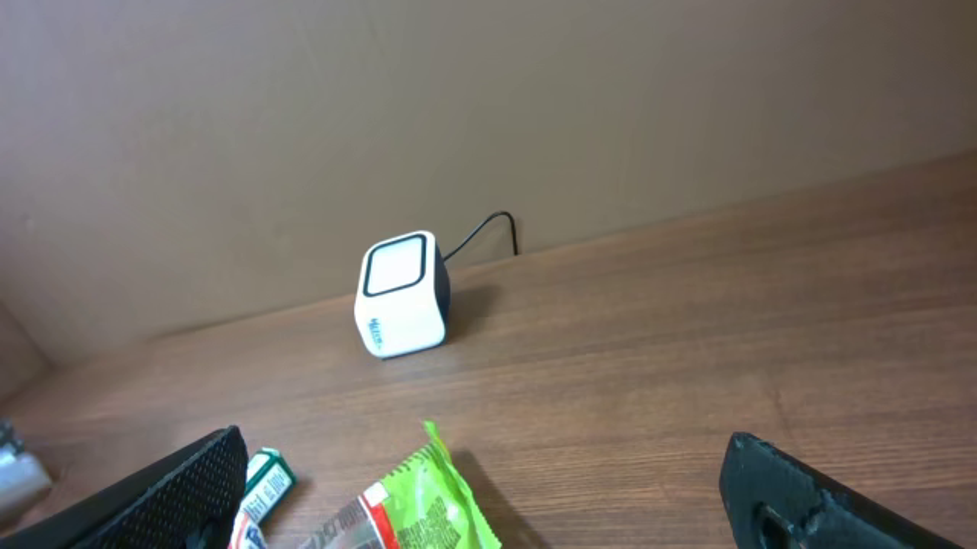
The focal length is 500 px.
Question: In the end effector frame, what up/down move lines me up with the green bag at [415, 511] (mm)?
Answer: 171 mm down

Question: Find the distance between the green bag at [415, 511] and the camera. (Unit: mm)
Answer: approx. 283 mm

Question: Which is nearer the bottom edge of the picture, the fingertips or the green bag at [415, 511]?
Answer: the green bag at [415, 511]

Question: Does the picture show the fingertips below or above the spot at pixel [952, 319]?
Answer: below

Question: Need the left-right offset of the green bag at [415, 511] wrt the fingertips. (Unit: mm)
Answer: 40 mm to the left

